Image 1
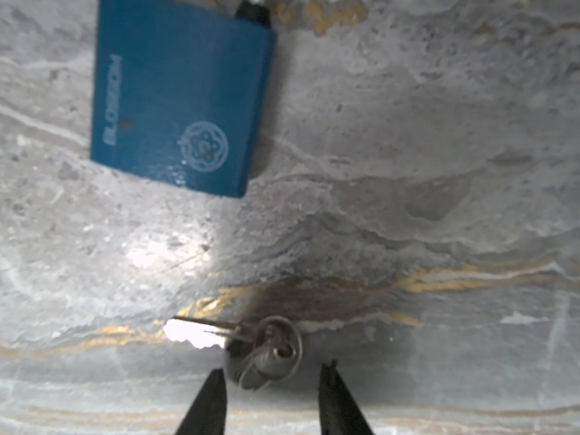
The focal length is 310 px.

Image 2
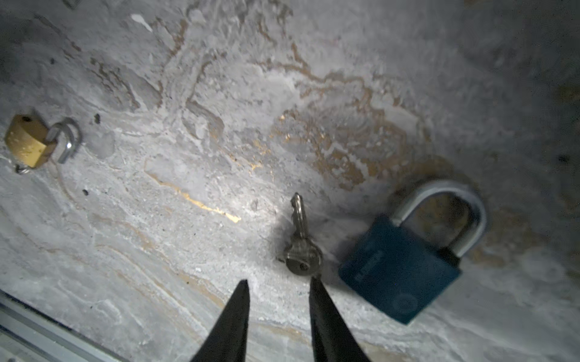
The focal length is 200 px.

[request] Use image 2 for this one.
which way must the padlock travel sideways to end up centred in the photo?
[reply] Left
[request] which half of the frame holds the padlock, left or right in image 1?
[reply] Left
